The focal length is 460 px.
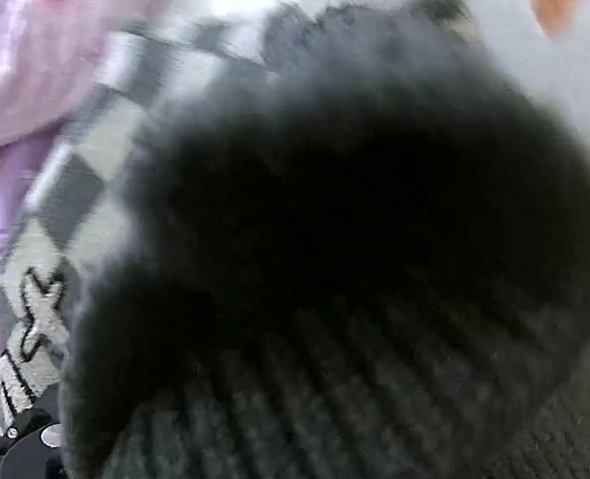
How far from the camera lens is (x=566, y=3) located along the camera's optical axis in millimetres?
195

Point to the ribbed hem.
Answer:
[327, 460]

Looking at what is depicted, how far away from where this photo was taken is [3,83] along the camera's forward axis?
660mm

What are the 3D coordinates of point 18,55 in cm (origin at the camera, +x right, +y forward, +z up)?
(-47.1, 63.5, 33.1)

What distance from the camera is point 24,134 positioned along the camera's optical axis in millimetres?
719

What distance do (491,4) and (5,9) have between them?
1.109 metres

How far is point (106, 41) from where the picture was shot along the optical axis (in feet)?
1.929

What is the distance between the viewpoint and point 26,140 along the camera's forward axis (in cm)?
73.1

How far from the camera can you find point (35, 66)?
63.4cm

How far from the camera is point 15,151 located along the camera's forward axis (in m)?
0.753

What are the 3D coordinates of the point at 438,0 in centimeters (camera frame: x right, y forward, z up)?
(9.8, 25.1, 15.0)

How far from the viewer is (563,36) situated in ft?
0.653
